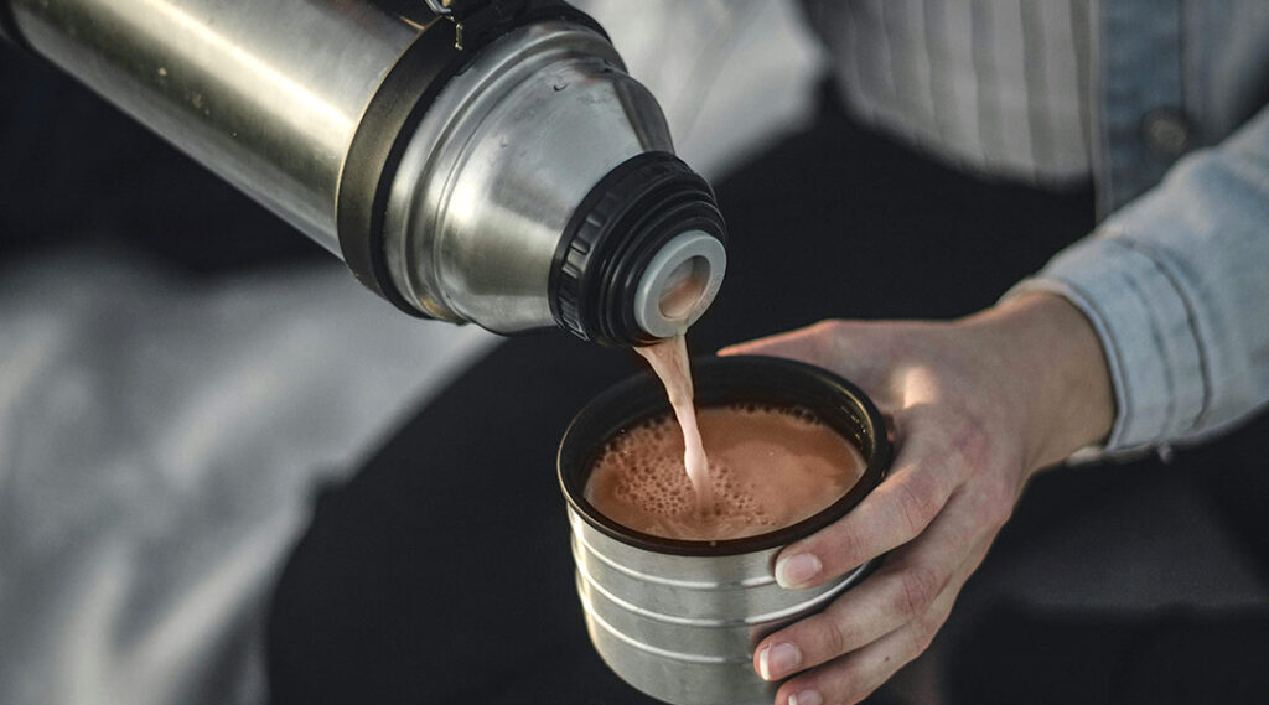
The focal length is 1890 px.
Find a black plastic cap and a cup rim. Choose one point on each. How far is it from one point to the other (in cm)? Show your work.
Black plastic cap: at (626, 244), depth: about 45.3 cm
Cup rim: at (719, 393), depth: about 56.5 cm
Difference in the image plane: about 4.7 cm
Depth difference = 56.5 - 45.3 = 11.2 cm
Distance = sqrt(difference in the image plane^2 + depth difference^2) = sqrt(4.7^2 + 11.2^2) = 12.1 cm
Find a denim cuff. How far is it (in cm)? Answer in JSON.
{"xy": [1133, 337], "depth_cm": 60.9}
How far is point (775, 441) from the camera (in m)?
0.561
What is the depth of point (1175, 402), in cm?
62.0
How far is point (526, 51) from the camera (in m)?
0.476
